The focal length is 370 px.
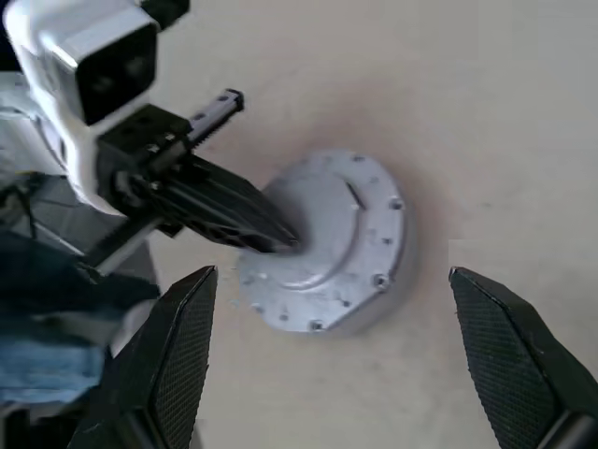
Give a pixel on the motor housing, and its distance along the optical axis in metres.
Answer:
[322,245], 0.153 metres

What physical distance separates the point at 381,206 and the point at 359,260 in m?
0.025

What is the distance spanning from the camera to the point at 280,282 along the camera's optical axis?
0.160 m

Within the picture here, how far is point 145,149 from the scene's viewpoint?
0.500 ft

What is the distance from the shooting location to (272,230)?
14.4cm

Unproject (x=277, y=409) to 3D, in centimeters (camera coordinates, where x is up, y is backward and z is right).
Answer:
(-9.0, -17.5, -0.7)

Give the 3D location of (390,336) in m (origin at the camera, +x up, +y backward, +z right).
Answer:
(-0.050, -0.158, 0.042)

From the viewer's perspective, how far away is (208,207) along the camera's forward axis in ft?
0.496

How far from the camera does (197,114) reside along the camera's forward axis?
178 mm

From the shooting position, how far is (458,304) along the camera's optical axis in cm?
9.5

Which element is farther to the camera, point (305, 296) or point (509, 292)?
point (305, 296)

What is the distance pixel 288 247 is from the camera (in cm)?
14.5

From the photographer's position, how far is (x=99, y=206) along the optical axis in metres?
0.175

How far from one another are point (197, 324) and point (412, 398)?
105 millimetres

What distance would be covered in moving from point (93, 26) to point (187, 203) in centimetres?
7.1

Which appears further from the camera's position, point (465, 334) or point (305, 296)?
point (305, 296)

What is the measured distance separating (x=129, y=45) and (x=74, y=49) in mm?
19

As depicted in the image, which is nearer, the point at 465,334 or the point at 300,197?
the point at 465,334
